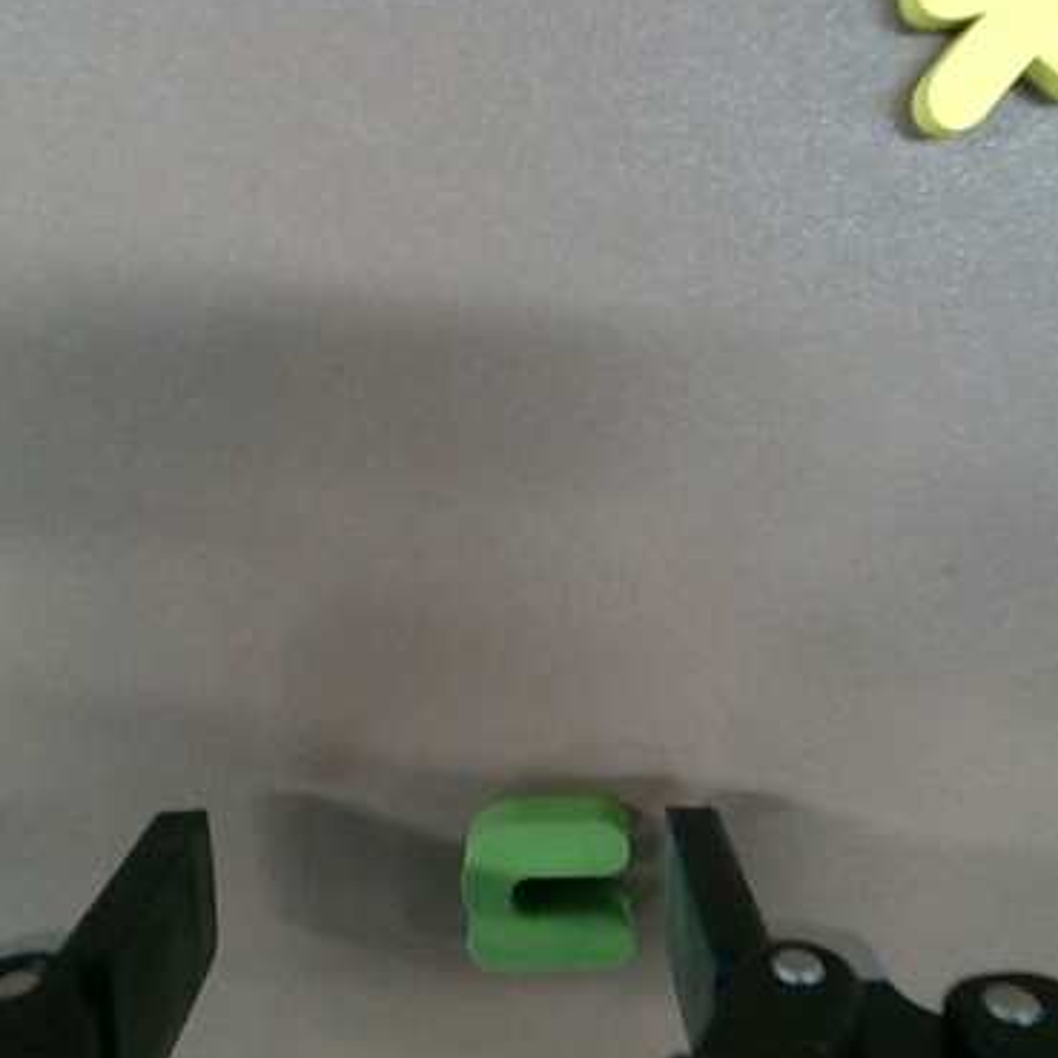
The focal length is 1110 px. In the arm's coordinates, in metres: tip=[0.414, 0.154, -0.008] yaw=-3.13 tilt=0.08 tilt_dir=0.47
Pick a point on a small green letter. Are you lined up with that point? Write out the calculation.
Small green letter: at (546, 858)
Where the gripper would land: (437, 852)
Error right in the picture ≈ 0.016 m
Error up in the picture ≈ 0.005 m
Picture right, in the arm's axes = (cos(yaw), sin(yaw)) = (cos(-3.13), sin(-3.13)) = (-1.000, -0.012)
Picture up, in the arm's axes = (-sin(yaw), cos(yaw)) = (0.012, -1.000)
Move = error right × picture right + error up × picture up = 0.016 × (-1.000, -0.012) + 0.005 × (0.012, -1.000) = (-0.016, -0.005) m
Goal = tip + move = (0.414, 0.154) + (-0.016, -0.005) = (0.398, 0.149) m
Distance to move = √((-0.016)² + (-0.005)²) = 0.017 m
Lined up (within 0.02 m)? 0.017 < 0.02, so yes
